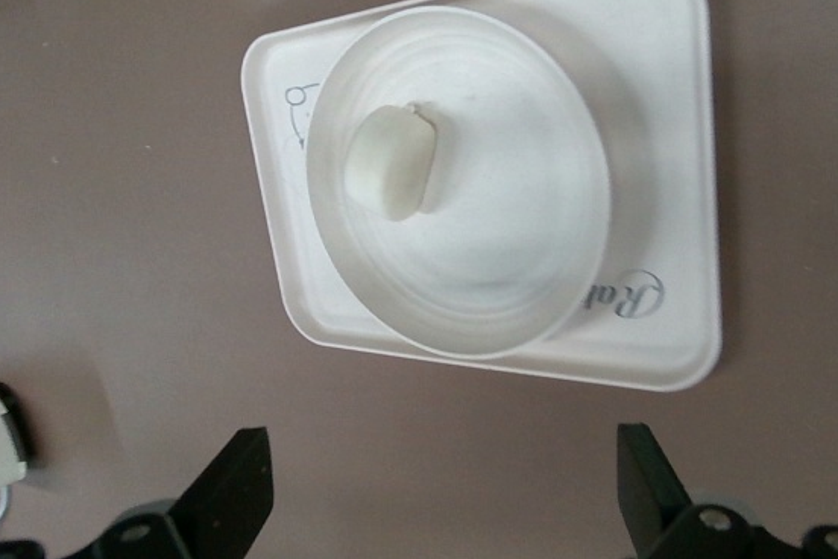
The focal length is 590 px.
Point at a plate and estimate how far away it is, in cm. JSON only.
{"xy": [474, 278], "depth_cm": 36.4}
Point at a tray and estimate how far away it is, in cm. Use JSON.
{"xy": [620, 17], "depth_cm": 28.6}
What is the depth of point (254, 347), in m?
0.496
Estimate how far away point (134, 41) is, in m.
0.474
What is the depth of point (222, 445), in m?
0.558
